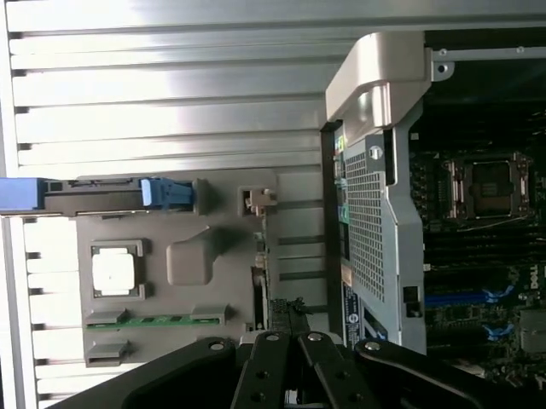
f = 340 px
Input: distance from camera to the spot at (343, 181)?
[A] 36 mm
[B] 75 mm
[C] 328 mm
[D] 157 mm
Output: [C] 328 mm
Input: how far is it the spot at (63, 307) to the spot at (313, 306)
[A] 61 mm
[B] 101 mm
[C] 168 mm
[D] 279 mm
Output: [D] 279 mm
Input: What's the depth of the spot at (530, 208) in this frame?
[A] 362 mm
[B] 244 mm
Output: [A] 362 mm
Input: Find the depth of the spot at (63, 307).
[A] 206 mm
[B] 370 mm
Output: [B] 370 mm
